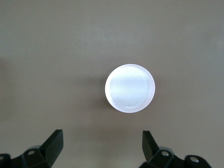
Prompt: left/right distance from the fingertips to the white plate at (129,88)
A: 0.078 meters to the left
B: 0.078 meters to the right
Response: B: 0.078 meters to the right

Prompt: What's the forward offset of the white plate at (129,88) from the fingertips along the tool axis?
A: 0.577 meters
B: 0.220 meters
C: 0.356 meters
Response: C: 0.356 meters

